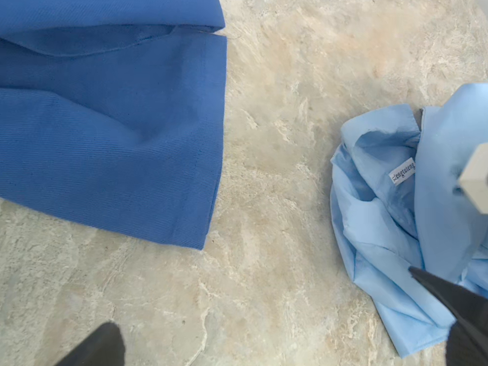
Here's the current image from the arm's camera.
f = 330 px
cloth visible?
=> yes
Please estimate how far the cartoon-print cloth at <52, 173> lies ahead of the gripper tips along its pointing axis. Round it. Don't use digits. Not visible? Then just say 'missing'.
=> missing
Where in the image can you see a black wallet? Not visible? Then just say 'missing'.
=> missing
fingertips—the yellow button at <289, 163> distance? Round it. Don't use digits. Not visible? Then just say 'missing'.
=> missing
